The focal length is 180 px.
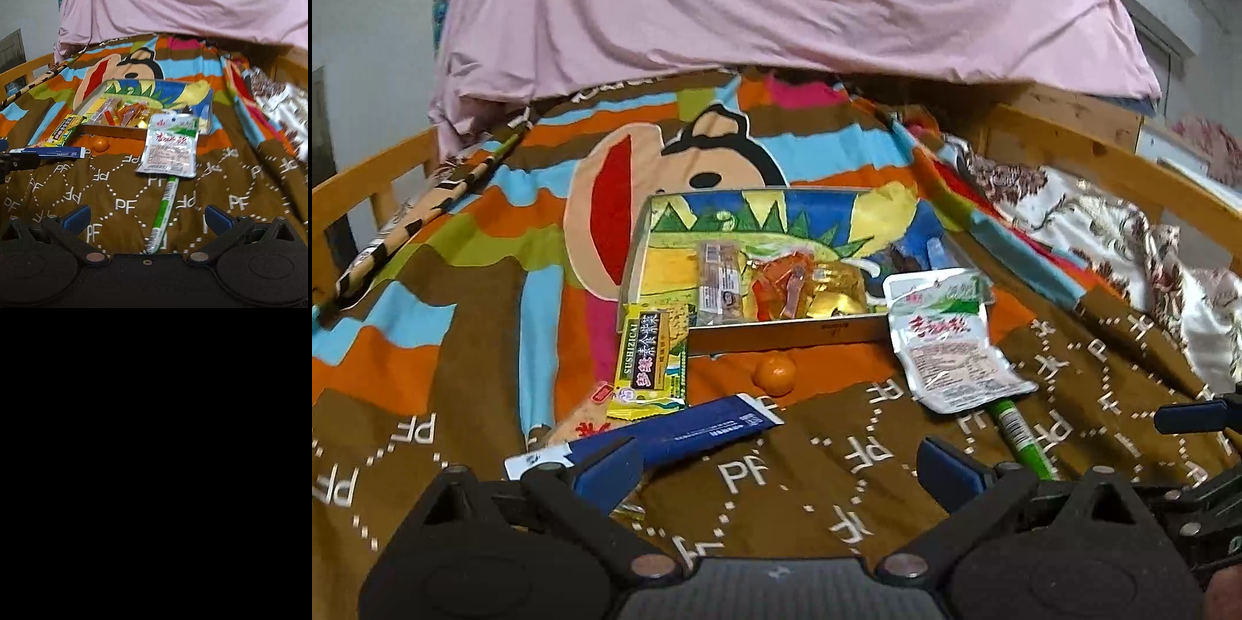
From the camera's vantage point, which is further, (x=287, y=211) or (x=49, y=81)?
(x=49, y=81)

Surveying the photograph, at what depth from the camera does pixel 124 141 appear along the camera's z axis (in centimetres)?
39.1

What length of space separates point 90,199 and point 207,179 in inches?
7.19

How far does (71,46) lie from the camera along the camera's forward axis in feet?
2.517

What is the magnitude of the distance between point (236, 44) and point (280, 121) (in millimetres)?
582

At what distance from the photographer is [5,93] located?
512 millimetres

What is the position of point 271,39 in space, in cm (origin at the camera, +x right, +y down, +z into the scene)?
(47.4, -46.4, 47.6)

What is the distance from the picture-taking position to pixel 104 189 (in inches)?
10.88

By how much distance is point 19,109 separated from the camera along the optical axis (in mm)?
419

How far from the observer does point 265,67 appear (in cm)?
65.6

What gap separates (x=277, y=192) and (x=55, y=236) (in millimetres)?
281

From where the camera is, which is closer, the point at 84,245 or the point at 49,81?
the point at 84,245

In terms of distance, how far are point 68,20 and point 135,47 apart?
1.705 feet

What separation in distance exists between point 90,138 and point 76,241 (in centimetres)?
37.2

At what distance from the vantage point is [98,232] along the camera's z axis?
21.7 centimetres

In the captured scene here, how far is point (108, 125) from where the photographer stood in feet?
1.349

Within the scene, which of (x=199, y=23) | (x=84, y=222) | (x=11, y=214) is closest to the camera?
(x=84, y=222)

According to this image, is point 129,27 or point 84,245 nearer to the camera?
point 84,245

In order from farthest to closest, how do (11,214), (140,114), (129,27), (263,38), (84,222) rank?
(129,27), (263,38), (140,114), (11,214), (84,222)

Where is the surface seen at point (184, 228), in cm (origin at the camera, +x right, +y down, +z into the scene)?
(3.9, 9.3, 20.8)

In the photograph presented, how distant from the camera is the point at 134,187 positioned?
0.281 metres

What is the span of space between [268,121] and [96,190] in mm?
398

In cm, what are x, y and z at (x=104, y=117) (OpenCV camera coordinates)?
(-11.9, -9.0, 41.5)
